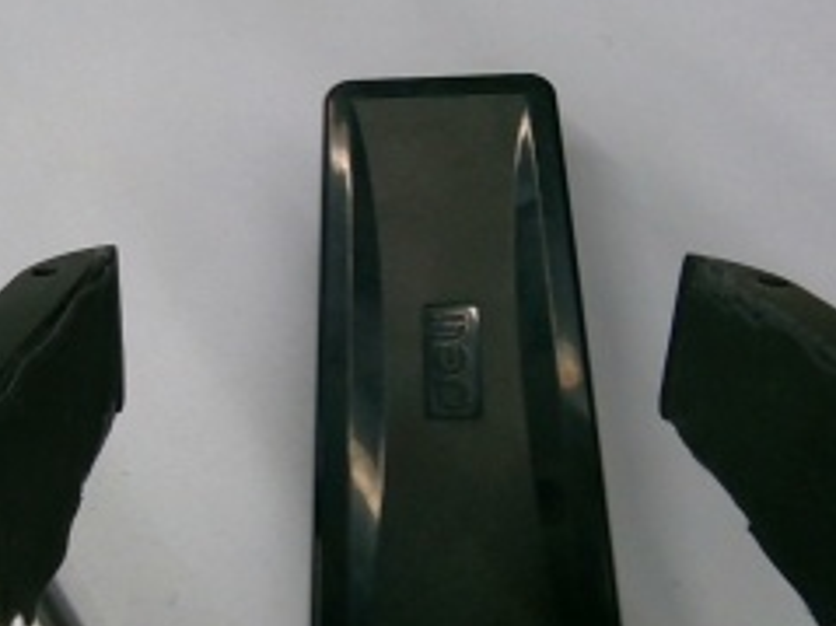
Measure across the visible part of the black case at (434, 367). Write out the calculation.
True size ≈ 4.6 cm
Opposite edges: (323, 367), (589, 367)
Size in pixels = 589 - 323 = 266 px
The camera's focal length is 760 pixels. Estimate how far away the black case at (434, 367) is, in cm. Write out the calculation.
Distance = focal length × true size / size in pixels = 760 × 4.6 / 266 = 13.1 cm
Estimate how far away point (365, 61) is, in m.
0.198
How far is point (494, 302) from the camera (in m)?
0.137
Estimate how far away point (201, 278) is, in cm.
17.7
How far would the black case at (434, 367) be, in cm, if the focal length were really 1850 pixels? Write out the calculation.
Distance = focal length × true size / size in pixels = 1850 × 4.6 / 266 = 32.0 cm
